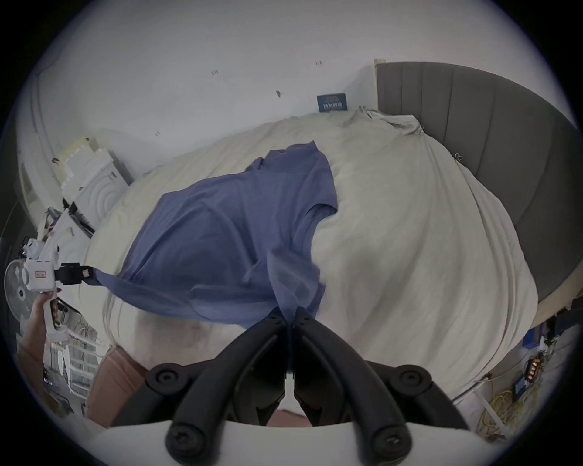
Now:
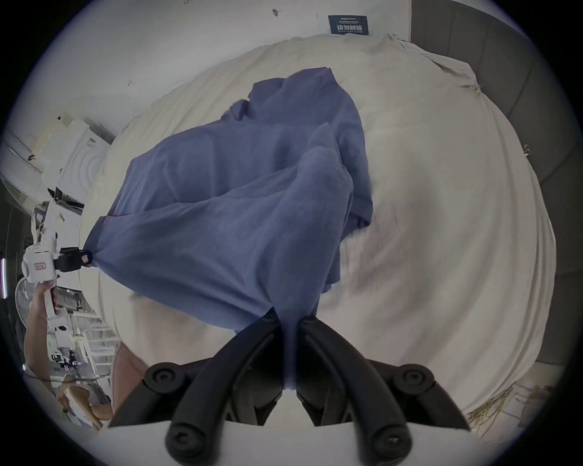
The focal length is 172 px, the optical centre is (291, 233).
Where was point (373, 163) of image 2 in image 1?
[338, 192]
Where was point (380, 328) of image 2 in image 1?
[354, 277]
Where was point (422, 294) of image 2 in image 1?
[379, 253]
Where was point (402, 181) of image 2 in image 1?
[356, 198]
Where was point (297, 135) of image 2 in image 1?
[294, 181]
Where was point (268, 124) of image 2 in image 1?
[277, 176]
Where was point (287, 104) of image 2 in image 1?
[287, 165]
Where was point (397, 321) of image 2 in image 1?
[366, 271]
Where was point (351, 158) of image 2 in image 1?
[325, 190]
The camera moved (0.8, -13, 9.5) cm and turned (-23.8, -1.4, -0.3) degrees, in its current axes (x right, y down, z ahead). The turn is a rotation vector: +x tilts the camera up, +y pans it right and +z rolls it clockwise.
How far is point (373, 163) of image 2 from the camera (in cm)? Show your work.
In image 1: (338, 192)
Lens distortion: too large to triangulate
Estimated depth: about 18.0 cm
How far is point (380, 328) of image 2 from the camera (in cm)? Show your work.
In image 1: (354, 277)
Lens distortion: too large to triangulate
Estimated depth: about 14.0 cm
